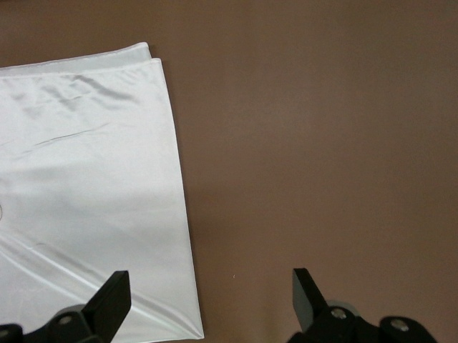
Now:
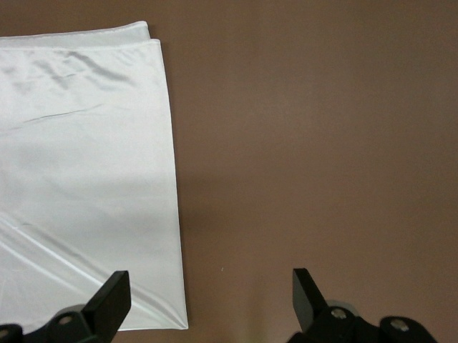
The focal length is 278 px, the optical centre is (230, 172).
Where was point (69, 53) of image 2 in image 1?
[74, 77]
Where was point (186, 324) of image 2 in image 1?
[202, 334]
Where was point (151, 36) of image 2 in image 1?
[152, 56]
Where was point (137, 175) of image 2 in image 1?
[145, 189]
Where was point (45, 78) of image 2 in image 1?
[53, 102]
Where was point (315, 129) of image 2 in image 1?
[315, 133]
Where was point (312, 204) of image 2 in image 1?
[317, 206]
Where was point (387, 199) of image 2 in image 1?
[390, 197]
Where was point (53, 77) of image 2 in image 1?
[60, 100]
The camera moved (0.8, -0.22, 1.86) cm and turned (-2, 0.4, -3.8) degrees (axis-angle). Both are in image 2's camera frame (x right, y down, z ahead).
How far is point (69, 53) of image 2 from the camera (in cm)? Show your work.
In image 1: (74, 77)
Lens distortion: small
With the camera's turn undone = (74, 77) rotated by (2, -0.4, 3.8) degrees = (76, 55)
Disparity in x = 76 - 69 = 7 px, too small to triangulate
Estimated depth ~ 59.2 cm
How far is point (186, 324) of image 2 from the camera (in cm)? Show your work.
In image 1: (202, 334)
Lens distortion: small
With the camera's turn undone = (202, 334) rotated by (2, -0.4, 3.8) degrees = (190, 319)
Disparity in y = 319 - 324 = -5 px, too small to triangulate
Estimated depth ~ 67.6 cm
